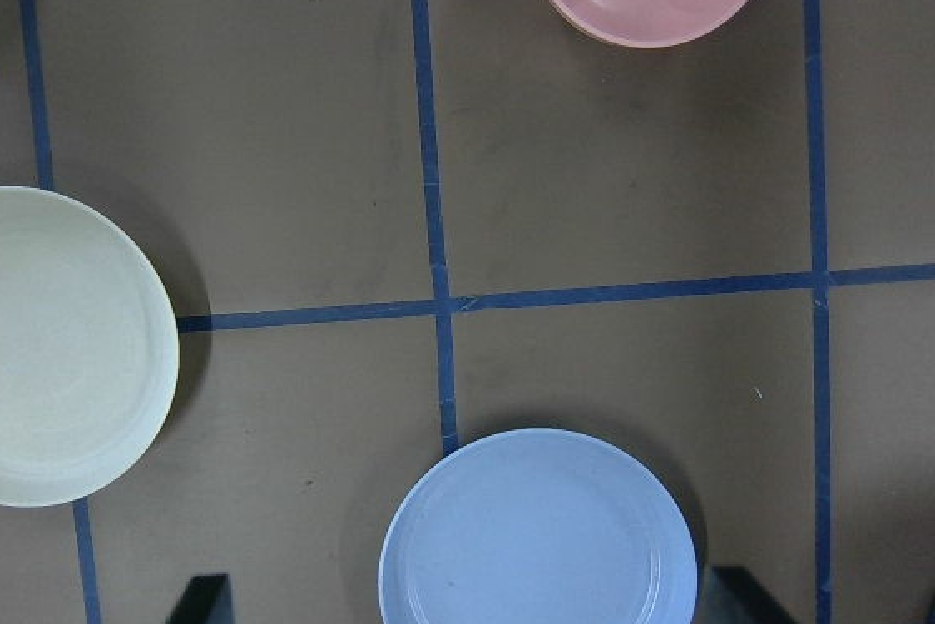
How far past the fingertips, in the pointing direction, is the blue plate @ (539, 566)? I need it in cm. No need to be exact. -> Approx. 34 centimeters.
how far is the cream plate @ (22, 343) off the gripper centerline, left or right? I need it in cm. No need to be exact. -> Around 26 centimeters to the left.
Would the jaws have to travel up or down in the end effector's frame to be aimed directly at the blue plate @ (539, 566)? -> The gripper should go down.
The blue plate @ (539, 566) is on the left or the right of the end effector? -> Right, no doubt.
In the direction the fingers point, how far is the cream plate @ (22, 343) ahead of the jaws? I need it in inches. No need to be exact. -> Roughly 13 inches ahead of the tips.
